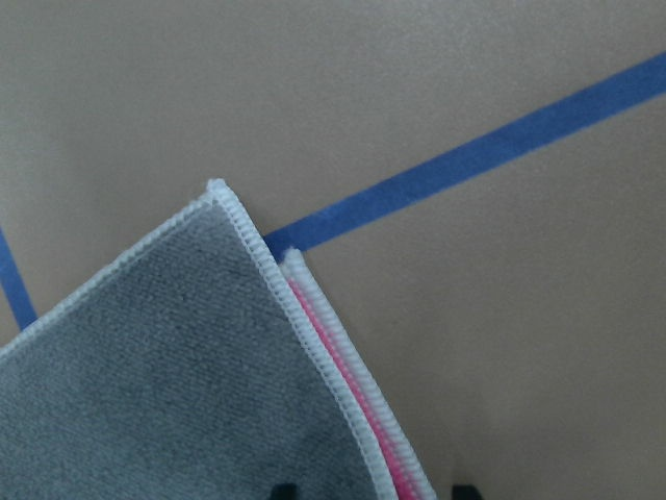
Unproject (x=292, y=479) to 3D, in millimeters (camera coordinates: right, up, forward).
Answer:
(-13, -76, 158)

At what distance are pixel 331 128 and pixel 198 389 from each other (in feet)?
0.32

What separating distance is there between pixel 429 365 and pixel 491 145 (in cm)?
6.9

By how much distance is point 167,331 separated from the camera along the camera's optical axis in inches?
6.50

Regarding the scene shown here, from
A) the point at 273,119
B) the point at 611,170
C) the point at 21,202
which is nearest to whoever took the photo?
the point at 611,170

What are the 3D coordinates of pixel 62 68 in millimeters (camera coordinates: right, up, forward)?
(-98, 66, 174)

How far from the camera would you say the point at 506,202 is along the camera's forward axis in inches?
5.55

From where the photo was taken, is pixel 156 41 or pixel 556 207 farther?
pixel 156 41

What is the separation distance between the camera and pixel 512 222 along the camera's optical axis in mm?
141

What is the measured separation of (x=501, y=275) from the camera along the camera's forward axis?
0.14m

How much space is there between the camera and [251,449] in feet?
0.53

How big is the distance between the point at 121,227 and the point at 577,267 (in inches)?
5.94

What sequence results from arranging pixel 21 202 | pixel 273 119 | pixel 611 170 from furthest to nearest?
pixel 21 202, pixel 273 119, pixel 611 170

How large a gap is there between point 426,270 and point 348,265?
0.97 inches

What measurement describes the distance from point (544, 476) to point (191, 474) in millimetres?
115

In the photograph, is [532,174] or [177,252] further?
[177,252]

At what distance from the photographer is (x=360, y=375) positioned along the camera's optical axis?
0.503 feet

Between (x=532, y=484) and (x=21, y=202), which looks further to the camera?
(x=21, y=202)

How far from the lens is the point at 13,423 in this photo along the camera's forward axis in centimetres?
18.4

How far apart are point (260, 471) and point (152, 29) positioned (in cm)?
15.4

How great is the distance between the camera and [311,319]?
0.16m

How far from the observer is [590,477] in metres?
0.14

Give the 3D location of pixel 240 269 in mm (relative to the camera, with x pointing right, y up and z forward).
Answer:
(-30, -7, 156)
